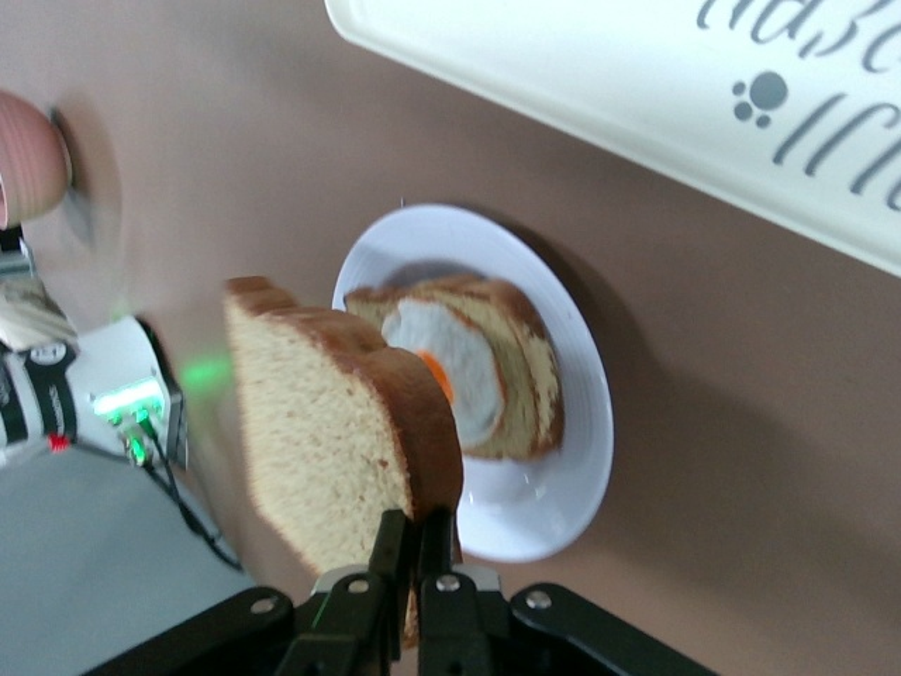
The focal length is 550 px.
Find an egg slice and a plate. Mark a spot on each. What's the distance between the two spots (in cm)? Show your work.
Egg slice: pixel (424, 327), depth ≈ 30.3 cm
Plate: pixel (524, 510), depth ≈ 32.1 cm
Offset across the image ≈ 12.2 cm
Depth offset = 32.1 − 30.3 = 1.8 cm
Straight-line distance = √(offset across the image² + depth offset²) = √(12.2² + 1.8²) = 12.3 cm
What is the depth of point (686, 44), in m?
0.222
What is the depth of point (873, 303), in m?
0.205
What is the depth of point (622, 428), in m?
0.293
